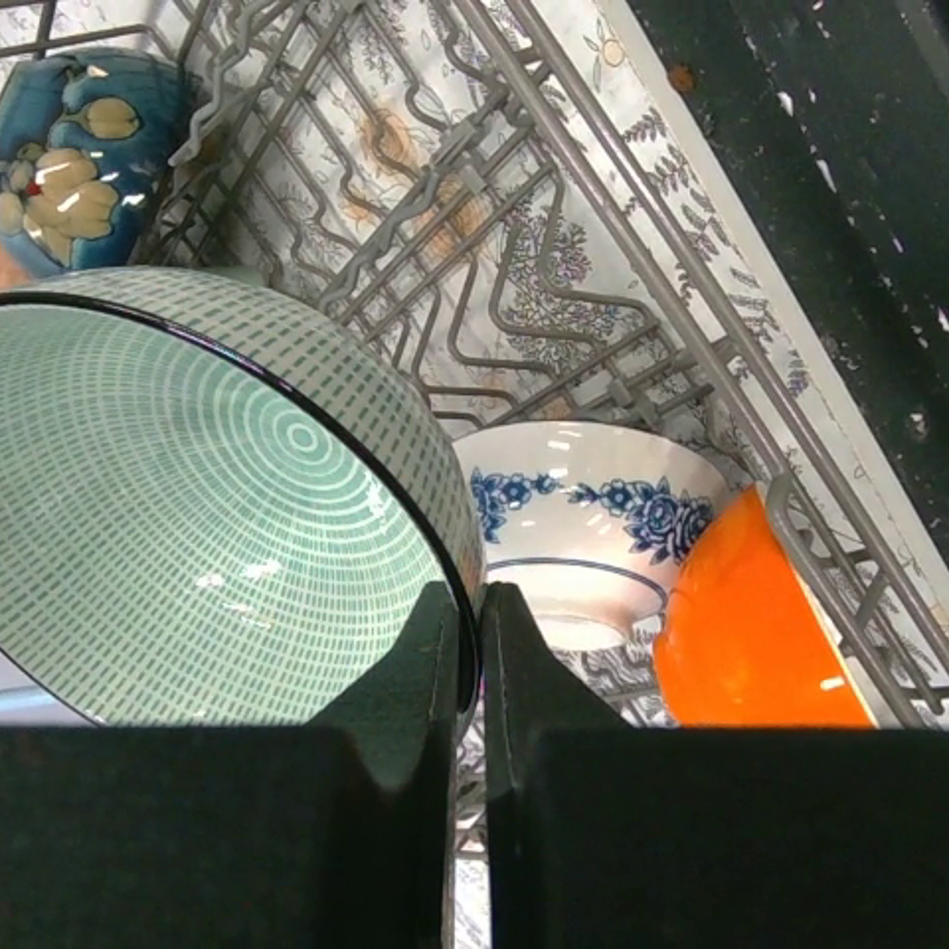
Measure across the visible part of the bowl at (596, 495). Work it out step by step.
Actual span: about 7.6 cm
Opposite edges: (580, 424), (630, 625)
Apparent span = sqrt((630 - 580)^2 + (625 - 424)^2) = 207 px
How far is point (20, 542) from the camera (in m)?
0.172
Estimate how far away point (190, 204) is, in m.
0.461
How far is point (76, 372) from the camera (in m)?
0.157
